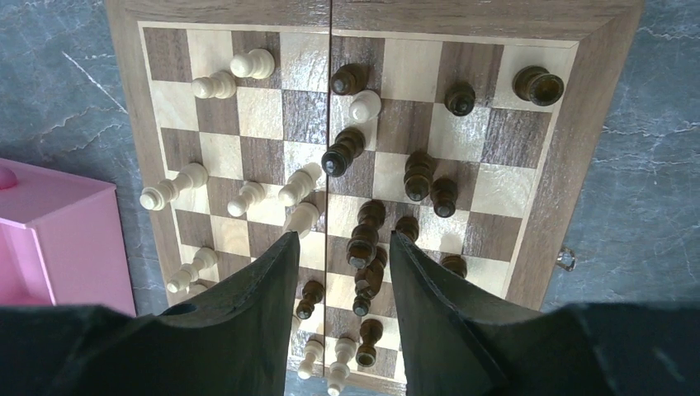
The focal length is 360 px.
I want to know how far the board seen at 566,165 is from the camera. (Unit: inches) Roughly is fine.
7 inches.
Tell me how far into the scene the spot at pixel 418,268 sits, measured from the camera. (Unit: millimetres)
101 millimetres.
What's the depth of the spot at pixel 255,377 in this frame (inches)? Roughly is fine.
3 inches.
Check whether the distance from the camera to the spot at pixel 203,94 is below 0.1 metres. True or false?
False.
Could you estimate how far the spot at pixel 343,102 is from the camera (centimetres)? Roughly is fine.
20 centimetres.
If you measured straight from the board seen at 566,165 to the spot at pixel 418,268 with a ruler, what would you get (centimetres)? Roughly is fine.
14 centimetres.
